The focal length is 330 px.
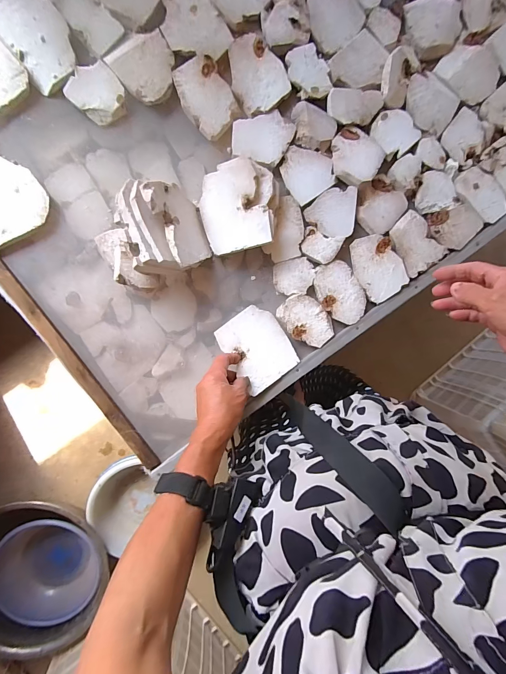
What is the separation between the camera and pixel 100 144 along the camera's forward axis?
509 mm

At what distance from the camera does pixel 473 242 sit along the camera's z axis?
1.676 feet

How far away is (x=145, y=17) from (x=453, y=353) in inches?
49.53

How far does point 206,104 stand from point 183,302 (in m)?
0.286

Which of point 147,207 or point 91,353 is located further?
point 91,353

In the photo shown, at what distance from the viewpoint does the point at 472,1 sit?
49.4cm

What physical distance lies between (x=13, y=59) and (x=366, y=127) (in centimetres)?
49.2

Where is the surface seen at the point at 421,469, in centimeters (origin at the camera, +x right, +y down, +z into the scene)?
(15.5, 12.1, 30.4)

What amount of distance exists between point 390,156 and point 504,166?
0.182 meters

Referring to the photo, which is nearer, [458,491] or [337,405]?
[458,491]

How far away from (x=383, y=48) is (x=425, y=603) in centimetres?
65.6

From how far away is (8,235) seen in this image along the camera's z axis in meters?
0.452

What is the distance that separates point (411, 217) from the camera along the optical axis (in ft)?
1.659

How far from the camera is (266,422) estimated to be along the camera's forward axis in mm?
551

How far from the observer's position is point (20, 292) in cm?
45.8

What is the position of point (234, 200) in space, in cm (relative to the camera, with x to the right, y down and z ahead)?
(-2.7, -19.3, 46.8)

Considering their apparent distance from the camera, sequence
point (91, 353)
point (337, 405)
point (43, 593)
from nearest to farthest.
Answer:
point (337, 405), point (91, 353), point (43, 593)

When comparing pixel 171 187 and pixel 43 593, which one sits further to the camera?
pixel 43 593

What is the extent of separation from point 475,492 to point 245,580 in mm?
230

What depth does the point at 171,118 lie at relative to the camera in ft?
1.614

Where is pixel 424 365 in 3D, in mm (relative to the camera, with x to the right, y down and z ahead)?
(649, 109, 1255)

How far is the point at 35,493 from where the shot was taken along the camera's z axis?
1051 mm

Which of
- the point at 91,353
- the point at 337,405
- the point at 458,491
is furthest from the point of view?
the point at 91,353
